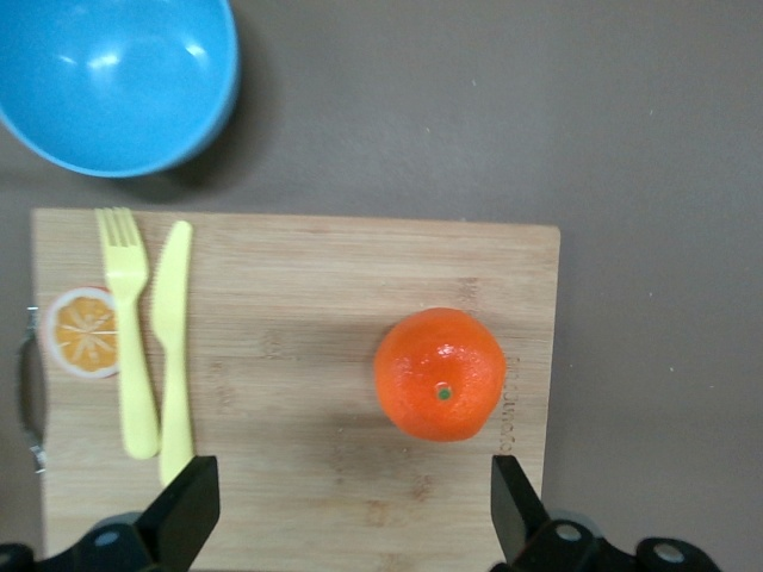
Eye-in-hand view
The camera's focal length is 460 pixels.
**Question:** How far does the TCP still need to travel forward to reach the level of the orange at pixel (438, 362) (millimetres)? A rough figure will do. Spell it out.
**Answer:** seventy-five millimetres

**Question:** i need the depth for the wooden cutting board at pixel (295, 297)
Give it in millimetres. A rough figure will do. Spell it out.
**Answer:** two hundred eighty-nine millimetres

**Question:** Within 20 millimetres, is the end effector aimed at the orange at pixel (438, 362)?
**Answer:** nope

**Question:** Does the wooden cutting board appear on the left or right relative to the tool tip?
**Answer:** left

